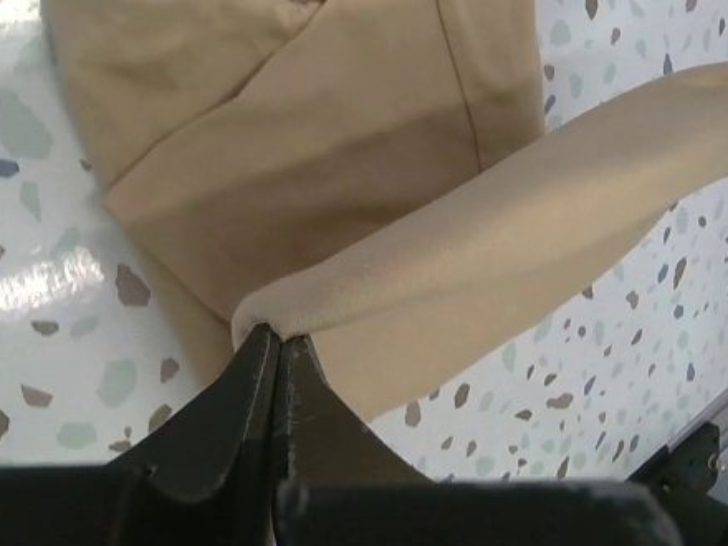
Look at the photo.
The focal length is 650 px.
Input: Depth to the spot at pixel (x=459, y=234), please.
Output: About 0.183 m.
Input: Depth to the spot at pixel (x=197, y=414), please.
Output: About 0.092 m.
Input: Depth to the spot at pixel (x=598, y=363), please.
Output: About 0.493 m.
